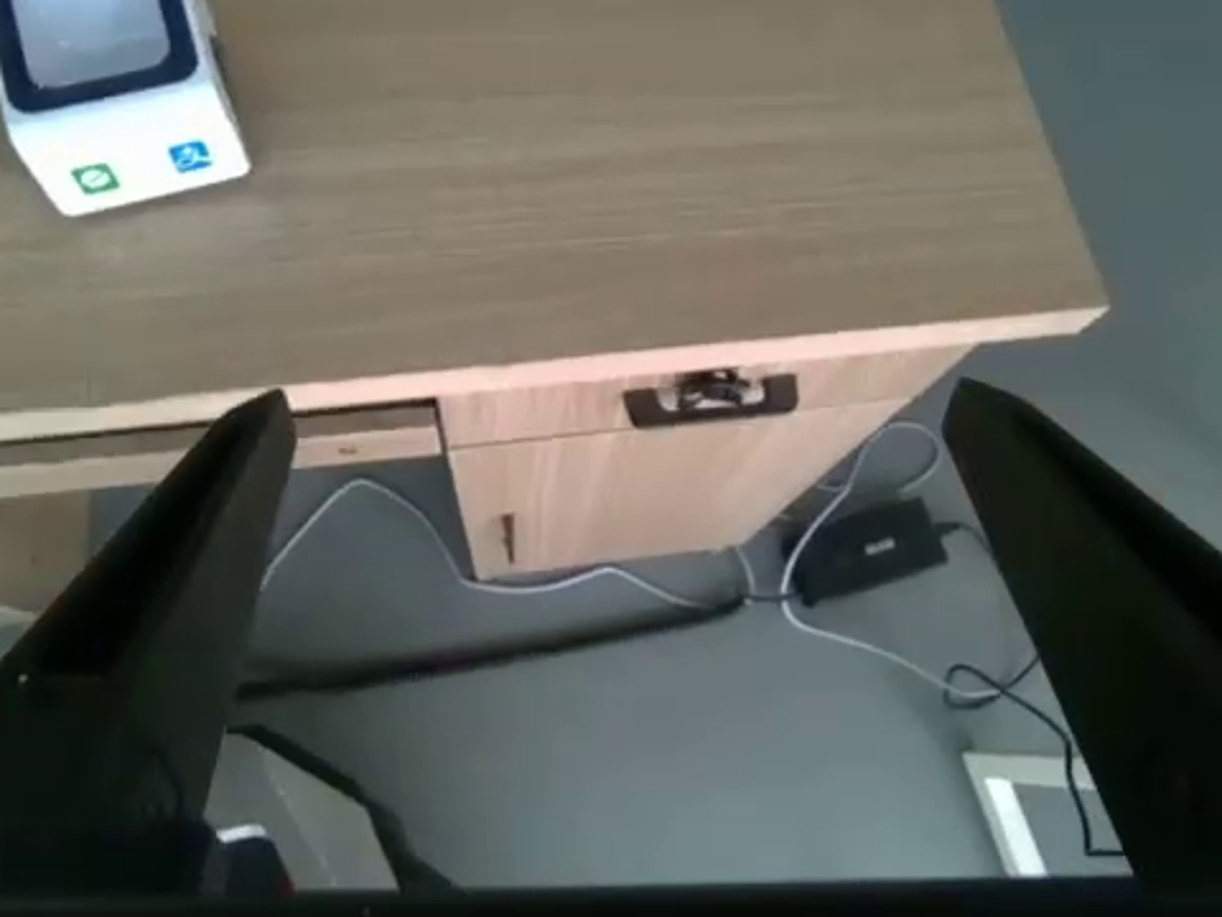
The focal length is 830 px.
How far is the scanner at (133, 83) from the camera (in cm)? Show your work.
Actual span ≈ 9.6 cm
Edges: (3, 116), (215, 63)
Apparent span = √((215 - 3)² + (116 - 63)²) = 219 px
Distance from the camera = focal length × actual span / apparent span = 830 × 9.6 / 219 = 36.4 cm
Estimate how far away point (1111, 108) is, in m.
1.557
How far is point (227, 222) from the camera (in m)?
0.417
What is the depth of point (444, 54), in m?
0.458
